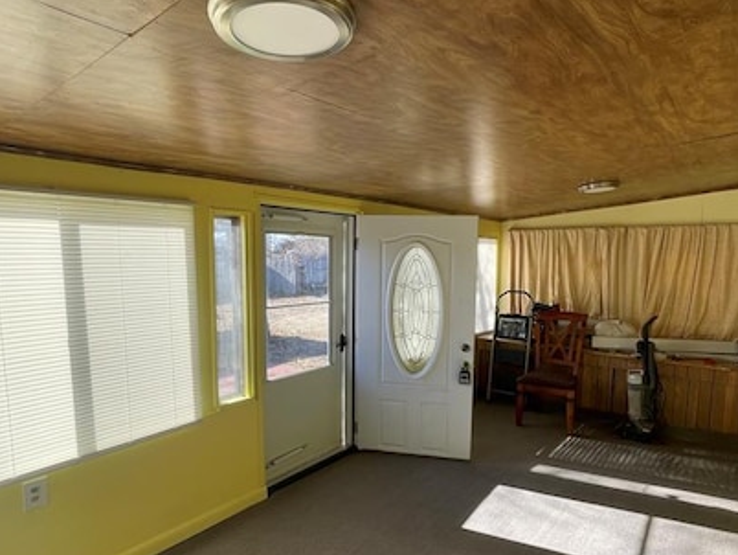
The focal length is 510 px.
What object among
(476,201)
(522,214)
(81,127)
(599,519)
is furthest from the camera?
(522,214)

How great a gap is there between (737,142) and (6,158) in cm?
336

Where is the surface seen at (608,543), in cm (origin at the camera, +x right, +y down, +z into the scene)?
(134, 148, 261)

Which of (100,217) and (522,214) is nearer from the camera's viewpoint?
(100,217)

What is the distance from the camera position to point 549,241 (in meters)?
5.49

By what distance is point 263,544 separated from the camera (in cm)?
276

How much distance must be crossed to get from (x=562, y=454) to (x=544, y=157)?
2526 millimetres

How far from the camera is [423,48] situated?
1212 millimetres

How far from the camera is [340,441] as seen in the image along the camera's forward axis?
4.02 metres

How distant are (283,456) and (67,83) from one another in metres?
2.76

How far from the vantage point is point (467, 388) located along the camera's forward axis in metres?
3.74

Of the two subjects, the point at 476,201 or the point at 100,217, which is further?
the point at 476,201

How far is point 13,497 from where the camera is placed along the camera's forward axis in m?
2.23

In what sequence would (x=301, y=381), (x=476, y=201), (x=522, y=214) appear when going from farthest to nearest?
(x=522, y=214) > (x=476, y=201) > (x=301, y=381)

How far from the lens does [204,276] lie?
292 centimetres

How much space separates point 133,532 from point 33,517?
498mm

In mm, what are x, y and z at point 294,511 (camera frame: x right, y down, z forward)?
(-441, 1455, 3114)

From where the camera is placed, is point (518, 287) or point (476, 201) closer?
point (476, 201)

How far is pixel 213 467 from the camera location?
3.02 metres

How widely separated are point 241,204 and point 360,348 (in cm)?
148

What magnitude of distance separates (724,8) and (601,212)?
4.55 metres

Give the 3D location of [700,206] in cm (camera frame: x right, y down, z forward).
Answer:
(324, -68, 466)

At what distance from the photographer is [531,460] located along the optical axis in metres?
3.77
